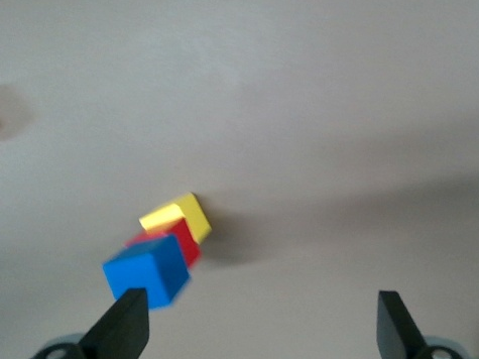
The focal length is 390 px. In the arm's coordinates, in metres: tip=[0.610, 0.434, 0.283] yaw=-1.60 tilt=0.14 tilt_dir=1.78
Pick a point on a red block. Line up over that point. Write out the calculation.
Red block: at (192, 246)
Where the gripper would land: (315, 173)
Offset right in the picture: about -0.124 m
Offset up in the picture: about -0.067 m
Picture right, in the arm's axes = (cos(yaw), sin(yaw)) = (cos(-1.60), sin(-1.60)) = (-0.029, -1.000)
Picture up, in the arm's axes = (-sin(yaw), cos(yaw)) = (1.000, -0.029)
Move = offset right * picture right + offset up * picture up = -0.124 * (-0.029, -1.000) + (-0.067) * (1.000, -0.029) = (-0.063, 0.126) m
New position = tip + move = (0.610, 0.434) + (-0.063, 0.126) = (0.547, 0.560) m
Length of the move = sqrt((-0.063)^2 + 0.126^2) = 0.141 m
Lined up already (within 0.02 m)? 0.141 >= 0.02, so no
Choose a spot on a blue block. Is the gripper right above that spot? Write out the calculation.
Blue block: at (147, 269)
Where the gripper would land: (315, 173)
Offset right in the picture: about -0.132 m
Offset up in the picture: about -0.057 m
Picture right, in the arm's axes = (cos(yaw), sin(yaw)) = (cos(-1.60), sin(-1.60)) = (-0.029, -1.000)
Picture up, in the arm's axes = (-sin(yaw), cos(yaw)) = (1.000, -0.029)
Move = offset right * picture right + offset up * picture up = -0.132 * (-0.029, -1.000) + (-0.057) * (1.000, -0.029) = (-0.053, 0.134) m
New position = tip + move = (0.610, 0.434) + (-0.053, 0.134) = (0.557, 0.568) m
Length of the move = sqrt((-0.053)^2 + 0.134^2) = 0.144 m
Lined up (within 0.02 m)? 0.144 >= 0.02, so no
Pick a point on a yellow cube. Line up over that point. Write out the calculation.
Yellow cube: at (180, 214)
Where the gripper would land: (315, 173)
Offset right in the picture: about -0.142 m
Offset up in the picture: about -0.036 m
Picture right, in the arm's axes = (cos(yaw), sin(yaw)) = (cos(-1.60), sin(-1.60)) = (-0.029, -1.000)
Picture up, in the arm's axes = (-sin(yaw), cos(yaw)) = (1.000, -0.029)
Move = offset right * picture right + offset up * picture up = -0.142 * (-0.029, -1.000) + (-0.036) * (1.000, -0.029) = (-0.032, 0.143) m
New position = tip + move = (0.610, 0.434) + (-0.032, 0.143) = (0.578, 0.577) m
Length of the move = sqrt((-0.032)^2 + 0.143^2) = 0.147 m
Lined up already (within 0.02 m)? 0.147 >= 0.02, so no
